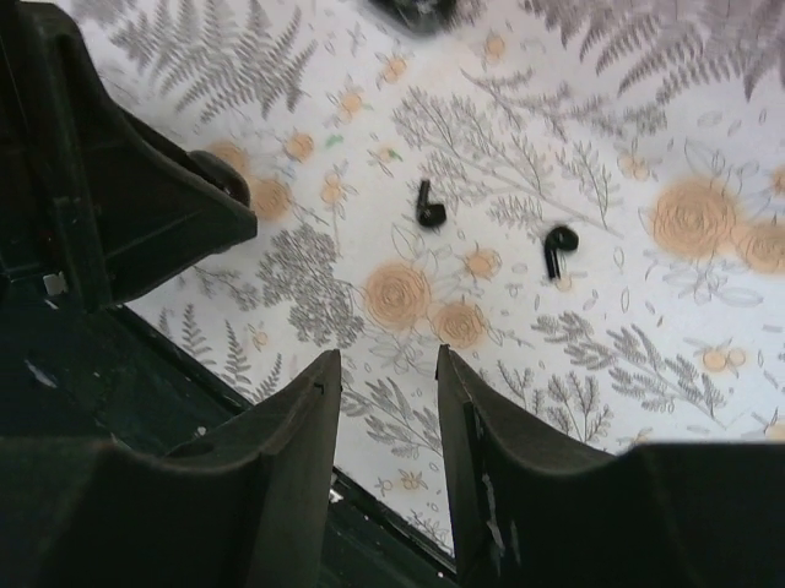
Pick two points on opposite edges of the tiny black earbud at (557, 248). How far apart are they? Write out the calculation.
Physical span ≈ 2.4 cm
Endpoints: (547, 266), (569, 229)
Span in the image = √((569 - 547)² + (266 - 229)²) = 43 px
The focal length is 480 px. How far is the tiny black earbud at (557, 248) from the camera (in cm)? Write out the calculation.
Depth = focal length · physical span / span in the image = 480 · 2.4 / 43 = 26.8 cm
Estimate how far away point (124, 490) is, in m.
0.037
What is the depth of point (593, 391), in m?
0.270
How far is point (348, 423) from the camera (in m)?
0.295
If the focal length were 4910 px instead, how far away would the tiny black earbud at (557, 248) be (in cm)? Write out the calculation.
Depth = focal length · physical span / span in the image = 4910 · 2.4 / 43 = 274.0 cm
